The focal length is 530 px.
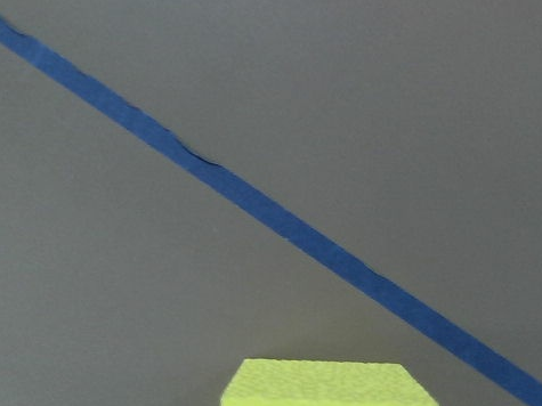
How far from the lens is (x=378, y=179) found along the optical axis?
21.7 cm

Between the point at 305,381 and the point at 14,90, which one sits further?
the point at 14,90

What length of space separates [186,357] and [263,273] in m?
0.045

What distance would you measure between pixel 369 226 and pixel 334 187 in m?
0.021

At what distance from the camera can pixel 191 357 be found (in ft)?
0.704

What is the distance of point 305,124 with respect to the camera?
0.221 m

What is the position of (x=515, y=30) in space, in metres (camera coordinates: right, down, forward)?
(0.104, -0.074, 0.220)

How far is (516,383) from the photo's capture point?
0.678ft

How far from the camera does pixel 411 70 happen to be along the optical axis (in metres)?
0.221

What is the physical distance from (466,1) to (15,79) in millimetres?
196

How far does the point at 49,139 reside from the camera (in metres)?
0.226

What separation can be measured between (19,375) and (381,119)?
180 mm

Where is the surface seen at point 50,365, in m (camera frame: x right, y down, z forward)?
(-0.088, 0.065, 0.217)

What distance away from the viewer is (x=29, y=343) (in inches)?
8.59

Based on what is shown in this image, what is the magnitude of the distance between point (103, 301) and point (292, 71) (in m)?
0.123

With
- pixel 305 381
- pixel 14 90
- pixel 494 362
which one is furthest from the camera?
pixel 14 90

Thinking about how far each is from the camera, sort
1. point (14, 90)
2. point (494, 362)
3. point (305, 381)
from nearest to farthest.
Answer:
point (305, 381) < point (494, 362) < point (14, 90)

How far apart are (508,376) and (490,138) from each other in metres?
0.096

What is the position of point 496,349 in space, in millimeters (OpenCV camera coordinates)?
(90, 58, 208)

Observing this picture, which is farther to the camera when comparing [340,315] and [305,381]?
[340,315]

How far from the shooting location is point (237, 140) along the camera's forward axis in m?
0.222

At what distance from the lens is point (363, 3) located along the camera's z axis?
0.738ft
